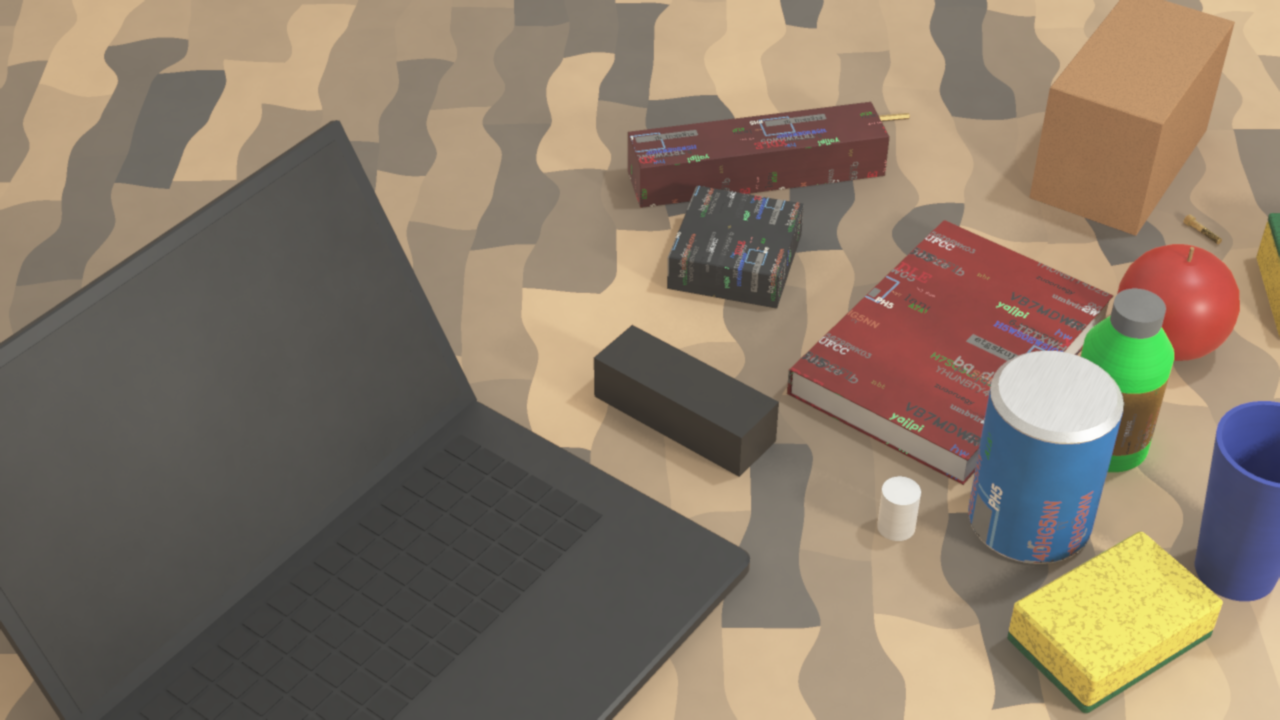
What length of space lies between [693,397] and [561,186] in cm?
27.4

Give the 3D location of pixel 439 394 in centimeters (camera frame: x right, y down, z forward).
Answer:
(-12.5, 2.2, 115.1)

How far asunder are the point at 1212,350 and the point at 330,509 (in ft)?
1.870

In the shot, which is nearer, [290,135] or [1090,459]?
[1090,459]

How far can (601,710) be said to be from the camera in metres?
0.998

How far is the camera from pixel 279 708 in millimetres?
997

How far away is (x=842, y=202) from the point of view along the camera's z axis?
1.339 meters

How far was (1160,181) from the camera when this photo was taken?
131.5 cm

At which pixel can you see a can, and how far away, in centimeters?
(1044,456), 102.4 centimeters

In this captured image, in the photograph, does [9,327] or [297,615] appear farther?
[9,327]

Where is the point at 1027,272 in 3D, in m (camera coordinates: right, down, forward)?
(0.262, -0.059, 1.248)

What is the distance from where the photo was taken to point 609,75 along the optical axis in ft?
4.775

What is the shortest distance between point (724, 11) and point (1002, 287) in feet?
1.349

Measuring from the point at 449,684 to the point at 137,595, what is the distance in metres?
0.177

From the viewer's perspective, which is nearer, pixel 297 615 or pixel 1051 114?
pixel 297 615

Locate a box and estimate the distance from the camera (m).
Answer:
(735, 246), 1.256 m

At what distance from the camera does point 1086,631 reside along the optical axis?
1013mm

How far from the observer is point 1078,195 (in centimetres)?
131.7

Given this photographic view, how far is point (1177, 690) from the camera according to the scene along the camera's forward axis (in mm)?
1023
